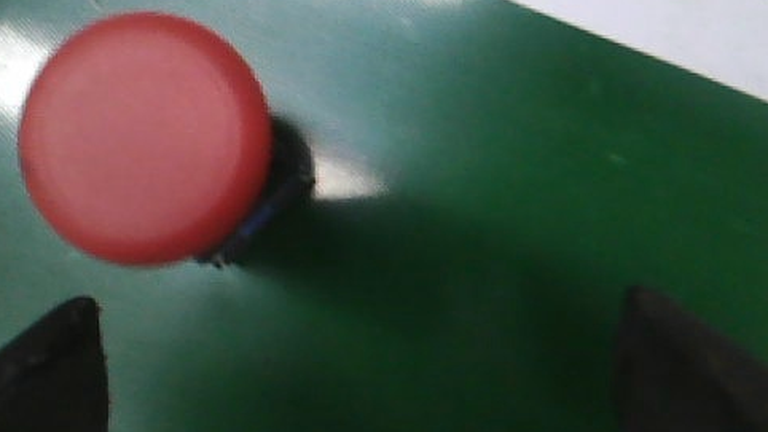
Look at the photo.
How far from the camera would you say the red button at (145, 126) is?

0.09 m

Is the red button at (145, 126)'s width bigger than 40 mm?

no

